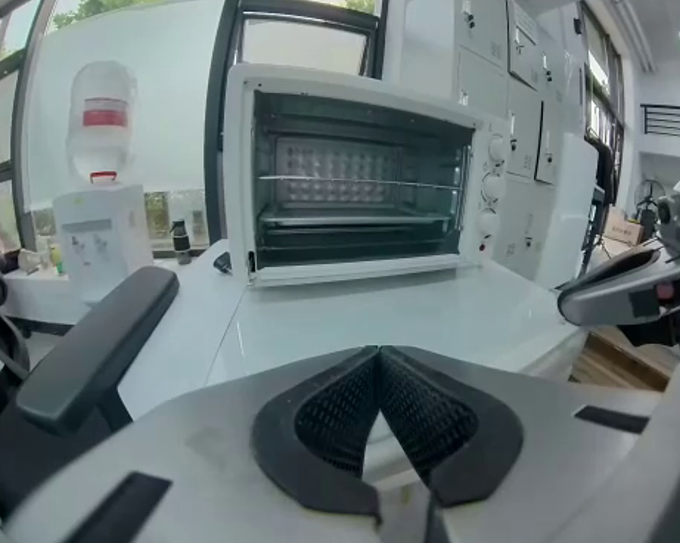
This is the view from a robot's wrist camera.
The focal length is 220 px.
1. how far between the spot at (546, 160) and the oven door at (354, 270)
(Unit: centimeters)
122.0 centimeters
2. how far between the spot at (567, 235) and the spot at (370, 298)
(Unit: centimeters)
152.5 centimeters
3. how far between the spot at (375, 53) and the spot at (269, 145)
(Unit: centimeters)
126.6 centimeters
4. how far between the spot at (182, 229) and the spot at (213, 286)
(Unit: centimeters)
107.9 centimeters
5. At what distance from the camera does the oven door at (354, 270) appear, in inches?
12.1 inches
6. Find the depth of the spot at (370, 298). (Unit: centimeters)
29.6 centimeters
